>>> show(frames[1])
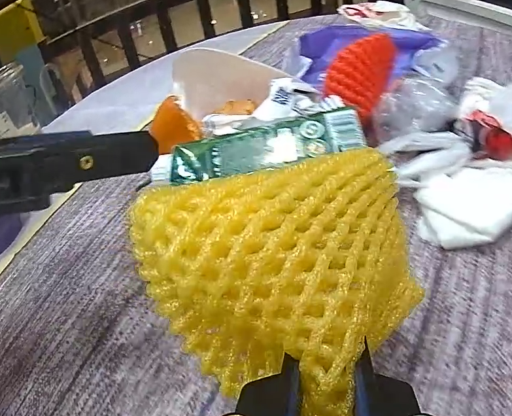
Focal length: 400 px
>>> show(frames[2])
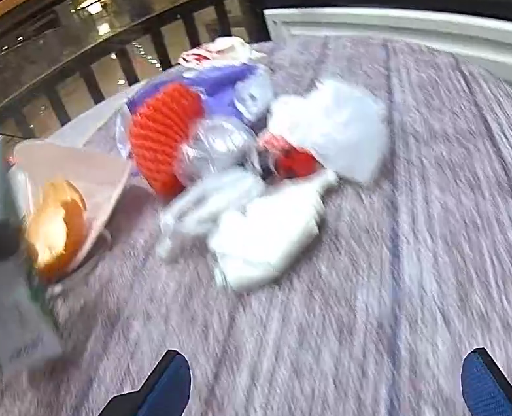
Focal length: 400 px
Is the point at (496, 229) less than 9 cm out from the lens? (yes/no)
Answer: No.
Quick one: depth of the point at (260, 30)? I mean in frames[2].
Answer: Estimated at 151.6 cm.
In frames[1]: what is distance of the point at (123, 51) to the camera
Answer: 129.9 cm or so.
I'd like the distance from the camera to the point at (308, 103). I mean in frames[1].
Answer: About 26.1 cm.
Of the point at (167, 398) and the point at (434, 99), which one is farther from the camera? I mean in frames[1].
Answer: The point at (434, 99).
